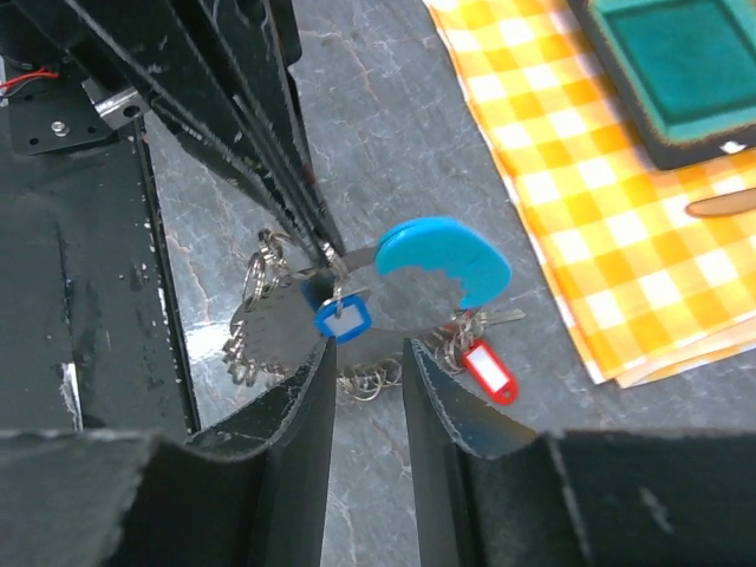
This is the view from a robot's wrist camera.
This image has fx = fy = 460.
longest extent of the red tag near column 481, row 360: 0.046 meters
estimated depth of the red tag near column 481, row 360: 0.299 meters
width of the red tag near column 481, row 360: 0.020 meters
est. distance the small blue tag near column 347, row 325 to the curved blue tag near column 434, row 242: 0.047 meters
